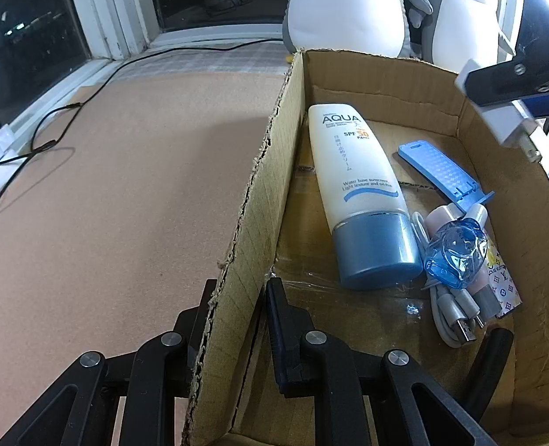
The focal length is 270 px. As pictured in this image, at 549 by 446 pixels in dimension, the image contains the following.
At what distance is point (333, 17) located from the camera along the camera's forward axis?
0.830 feet

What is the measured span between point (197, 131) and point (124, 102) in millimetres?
151

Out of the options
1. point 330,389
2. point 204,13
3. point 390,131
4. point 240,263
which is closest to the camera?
point 330,389

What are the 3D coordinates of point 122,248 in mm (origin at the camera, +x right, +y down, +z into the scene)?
(-98, 17, 155)

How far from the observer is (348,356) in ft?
0.231

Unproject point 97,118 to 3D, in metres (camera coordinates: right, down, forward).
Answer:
(-0.216, -0.130, 0.263)

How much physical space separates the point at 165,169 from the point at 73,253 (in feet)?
0.318

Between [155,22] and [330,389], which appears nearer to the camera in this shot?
[330,389]

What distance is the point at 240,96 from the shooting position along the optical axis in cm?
26.1

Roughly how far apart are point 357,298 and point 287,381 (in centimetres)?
7.2

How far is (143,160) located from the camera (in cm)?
20.6

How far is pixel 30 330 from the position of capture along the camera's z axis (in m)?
0.115

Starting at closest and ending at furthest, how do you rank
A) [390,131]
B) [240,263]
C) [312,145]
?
[240,263] < [312,145] < [390,131]

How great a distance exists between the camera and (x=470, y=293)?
0.365 feet

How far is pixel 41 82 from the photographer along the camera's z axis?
289mm

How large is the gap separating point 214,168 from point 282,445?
0.181 m

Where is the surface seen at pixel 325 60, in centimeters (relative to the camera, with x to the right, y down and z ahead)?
(4.6, -13.4, 19.4)

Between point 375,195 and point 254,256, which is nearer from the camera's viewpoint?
point 254,256

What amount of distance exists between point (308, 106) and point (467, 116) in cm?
15.3

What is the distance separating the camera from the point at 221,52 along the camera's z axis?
369 millimetres

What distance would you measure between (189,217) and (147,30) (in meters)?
0.491

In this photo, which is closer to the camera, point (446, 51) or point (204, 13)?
point (446, 51)

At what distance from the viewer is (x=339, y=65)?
0.195 meters
